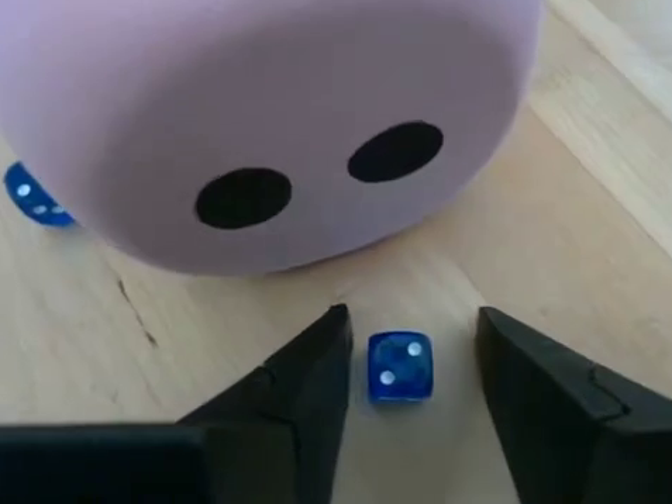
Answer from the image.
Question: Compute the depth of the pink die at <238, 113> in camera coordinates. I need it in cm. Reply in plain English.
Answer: The pink die at <238, 113> sits 5.6 cm from the camera.

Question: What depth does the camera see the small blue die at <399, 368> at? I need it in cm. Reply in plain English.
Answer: The camera is separated from the small blue die at <399, 368> by 9.7 cm.

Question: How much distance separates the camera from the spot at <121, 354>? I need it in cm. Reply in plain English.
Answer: The spot at <121, 354> is at a depth of 10.7 cm.

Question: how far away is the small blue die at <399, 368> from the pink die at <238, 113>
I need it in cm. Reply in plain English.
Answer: The estimated distance from the small blue die at <399, 368> to the pink die at <238, 113> is 6.3 cm.

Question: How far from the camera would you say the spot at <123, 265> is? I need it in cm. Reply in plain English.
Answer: The distance from the camera to the spot at <123, 265> is 11.5 cm.

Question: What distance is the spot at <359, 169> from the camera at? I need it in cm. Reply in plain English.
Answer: Seen from the camera, the spot at <359, 169> lies at a depth of 7.6 cm.

